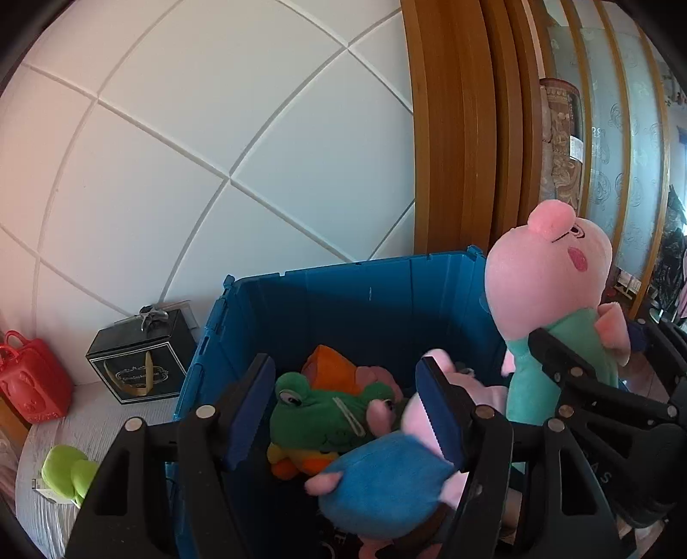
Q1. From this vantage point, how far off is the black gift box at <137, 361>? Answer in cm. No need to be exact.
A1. 43

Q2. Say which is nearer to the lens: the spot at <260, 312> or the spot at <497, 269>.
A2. spot at <497, 269>

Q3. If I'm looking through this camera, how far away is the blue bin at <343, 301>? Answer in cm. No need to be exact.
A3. 41

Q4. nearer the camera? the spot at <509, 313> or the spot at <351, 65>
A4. spot at <509, 313>

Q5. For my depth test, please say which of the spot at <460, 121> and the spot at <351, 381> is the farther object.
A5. spot at <460, 121>

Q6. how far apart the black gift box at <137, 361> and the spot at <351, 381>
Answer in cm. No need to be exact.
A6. 46

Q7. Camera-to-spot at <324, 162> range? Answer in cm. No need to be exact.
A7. 54

